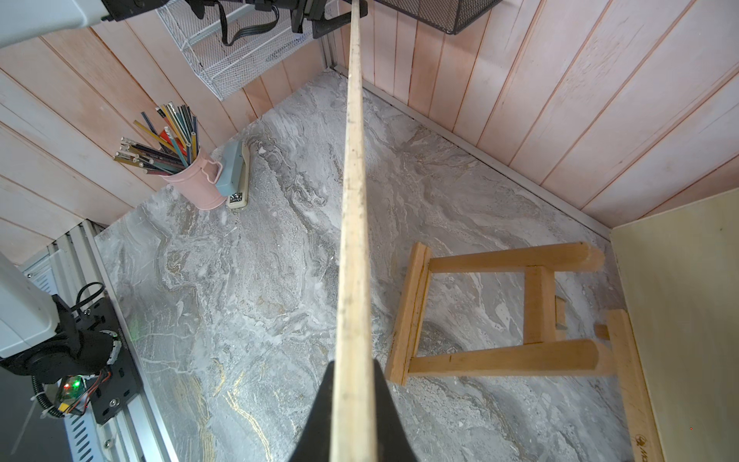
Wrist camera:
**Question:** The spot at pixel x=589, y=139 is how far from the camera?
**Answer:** Approximately 16.2in

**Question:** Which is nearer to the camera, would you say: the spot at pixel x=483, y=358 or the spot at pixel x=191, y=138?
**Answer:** The spot at pixel x=483, y=358

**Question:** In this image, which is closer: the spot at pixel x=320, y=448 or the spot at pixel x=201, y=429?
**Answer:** The spot at pixel x=320, y=448

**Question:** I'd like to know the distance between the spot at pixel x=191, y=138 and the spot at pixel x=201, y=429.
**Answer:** Approximately 17.0in

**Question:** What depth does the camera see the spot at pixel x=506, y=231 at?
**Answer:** Approximately 18.4in

